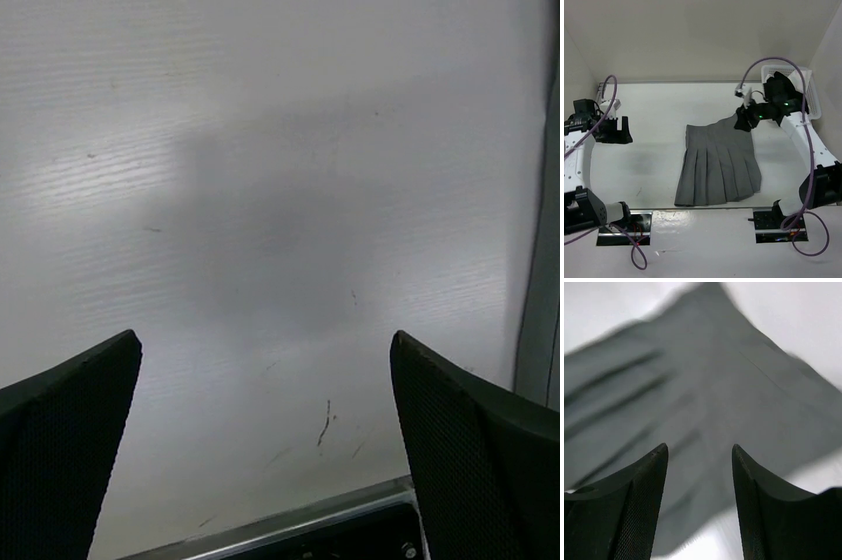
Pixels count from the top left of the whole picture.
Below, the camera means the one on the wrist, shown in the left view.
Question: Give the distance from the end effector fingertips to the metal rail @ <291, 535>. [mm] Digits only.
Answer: 288

